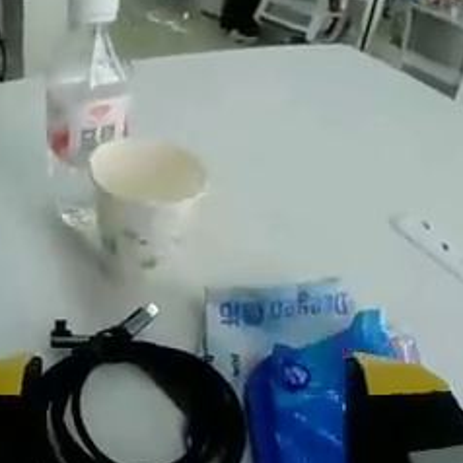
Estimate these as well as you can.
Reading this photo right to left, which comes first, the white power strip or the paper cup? the white power strip
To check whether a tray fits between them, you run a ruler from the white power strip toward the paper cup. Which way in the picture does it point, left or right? left
